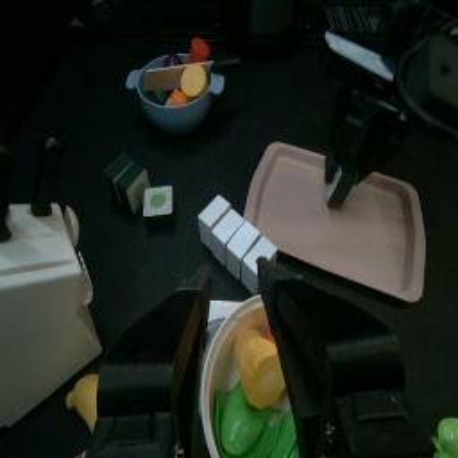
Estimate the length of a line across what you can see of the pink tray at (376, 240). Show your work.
Physical size ~ 24.3 cm
Edge pixels: (250, 185), (425, 248)
Size in pixels = sqrt((425 - 250)**2 + (248 - 185)**2) = 186 px
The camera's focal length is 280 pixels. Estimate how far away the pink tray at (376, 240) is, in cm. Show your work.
Distance = focal length * physical size / size in pixels = 280 * 24.3 / 186 = 36.6 cm
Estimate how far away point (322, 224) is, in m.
0.397
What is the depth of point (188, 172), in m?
0.445
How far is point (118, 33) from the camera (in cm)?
64.6
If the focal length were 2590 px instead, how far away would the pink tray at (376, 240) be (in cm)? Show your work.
Distance = focal length * physical size / size in pixels = 2590 * 24.3 / 186 = 338.4 cm
